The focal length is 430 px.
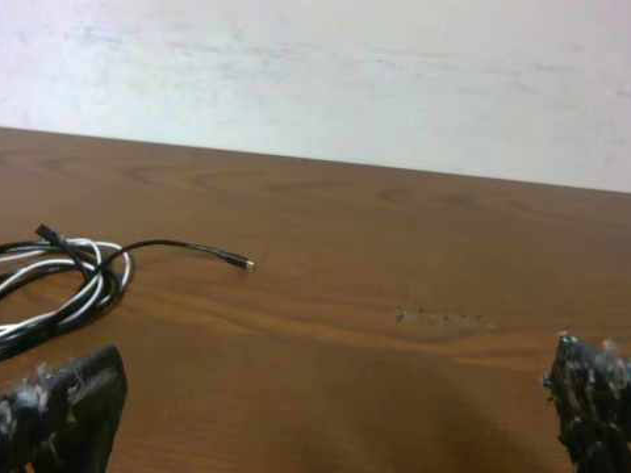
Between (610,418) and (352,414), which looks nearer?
(610,418)

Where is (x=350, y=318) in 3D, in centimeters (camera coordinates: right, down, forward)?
(2.8, 6.6, 34.5)

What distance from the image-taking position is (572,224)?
1.608ft

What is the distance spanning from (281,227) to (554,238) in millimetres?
299

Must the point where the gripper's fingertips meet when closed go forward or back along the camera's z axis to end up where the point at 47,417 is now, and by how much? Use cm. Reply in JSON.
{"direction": "back", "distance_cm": 2.4}

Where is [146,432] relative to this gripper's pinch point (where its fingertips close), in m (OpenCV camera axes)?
(-0.104, 0.084, 0.163)

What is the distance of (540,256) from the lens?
16.89 inches

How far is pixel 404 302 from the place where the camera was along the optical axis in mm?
363

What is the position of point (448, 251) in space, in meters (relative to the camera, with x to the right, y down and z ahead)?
(0.136, 0.015, 0.429)

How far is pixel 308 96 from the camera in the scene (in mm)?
557

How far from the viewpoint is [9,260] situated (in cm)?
38.6

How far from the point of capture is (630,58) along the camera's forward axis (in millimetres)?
484

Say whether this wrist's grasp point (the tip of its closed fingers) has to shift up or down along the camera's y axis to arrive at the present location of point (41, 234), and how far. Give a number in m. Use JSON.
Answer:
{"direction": "up", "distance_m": 0.036}

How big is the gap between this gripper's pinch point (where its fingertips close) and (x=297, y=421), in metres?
0.191

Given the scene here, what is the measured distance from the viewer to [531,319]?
1.145ft

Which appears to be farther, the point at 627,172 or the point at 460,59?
the point at 627,172

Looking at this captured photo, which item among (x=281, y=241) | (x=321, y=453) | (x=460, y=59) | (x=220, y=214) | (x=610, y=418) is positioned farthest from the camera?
(x=460, y=59)

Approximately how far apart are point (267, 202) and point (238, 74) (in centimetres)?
18.7

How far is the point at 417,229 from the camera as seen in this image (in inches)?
18.28

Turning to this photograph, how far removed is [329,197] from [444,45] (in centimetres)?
22.9

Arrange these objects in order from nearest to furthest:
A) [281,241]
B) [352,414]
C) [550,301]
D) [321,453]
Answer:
[321,453]
[352,414]
[550,301]
[281,241]

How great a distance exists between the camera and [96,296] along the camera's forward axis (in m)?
0.336

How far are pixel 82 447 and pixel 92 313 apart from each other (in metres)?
0.275

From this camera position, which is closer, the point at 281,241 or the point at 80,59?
the point at 281,241

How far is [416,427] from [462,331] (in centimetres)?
9.9

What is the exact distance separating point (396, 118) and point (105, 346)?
0.425 metres

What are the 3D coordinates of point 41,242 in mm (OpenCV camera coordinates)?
(-248, 5, 391)
